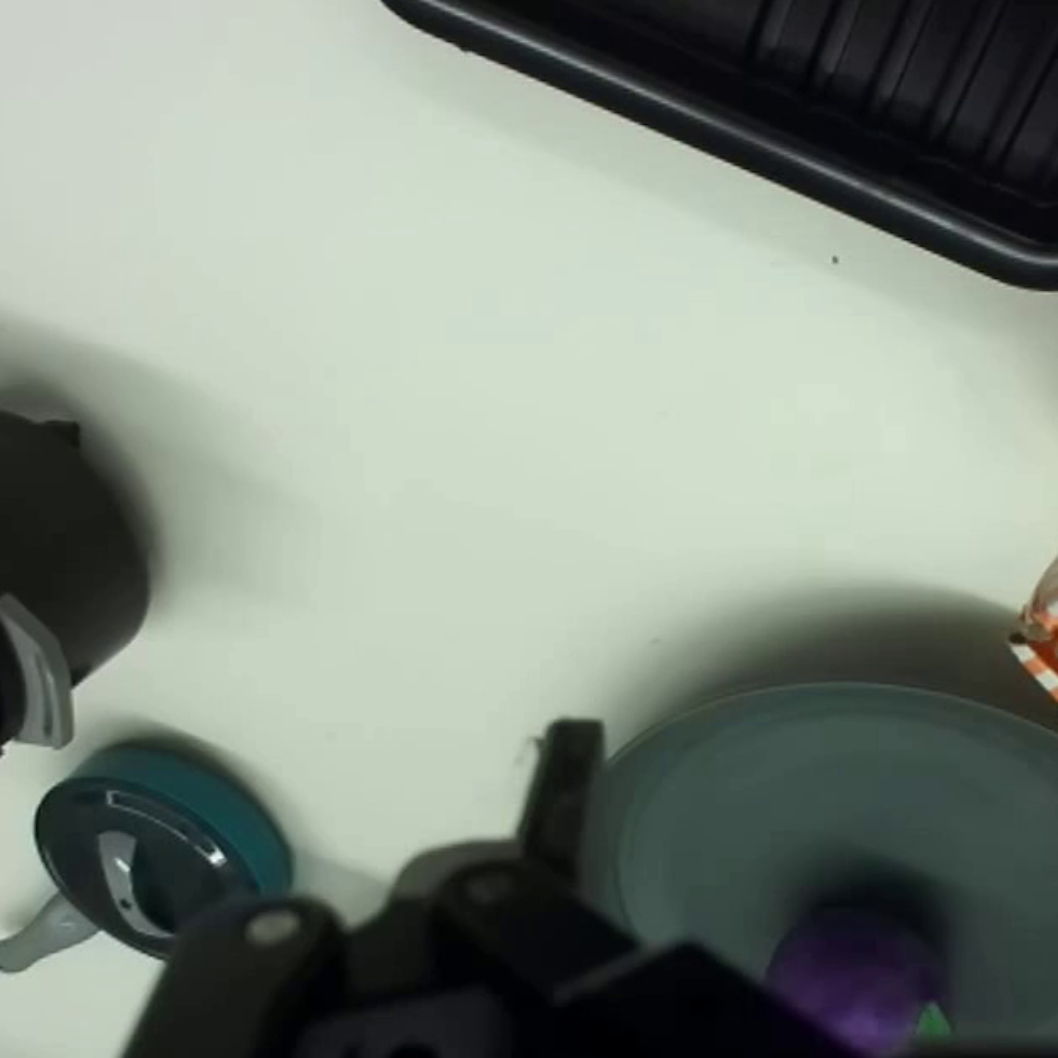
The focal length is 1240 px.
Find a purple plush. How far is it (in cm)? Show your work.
Pixel: (859, 970)
Edge pixels: (794, 929), (921, 1017)
Size in pixels = sqrt((921 - 794)**2 + (1017 - 929)**2) = 155 px
Real size ~ 5.8 cm
Depth = focal length * real size / size in pixels = 1240 * 5.8 / 155 = 46.4 cm
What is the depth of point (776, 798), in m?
0.49
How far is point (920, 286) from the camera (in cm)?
37.3
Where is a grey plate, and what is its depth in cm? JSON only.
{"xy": [804, 798], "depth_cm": 48.4}
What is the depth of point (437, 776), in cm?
53.1
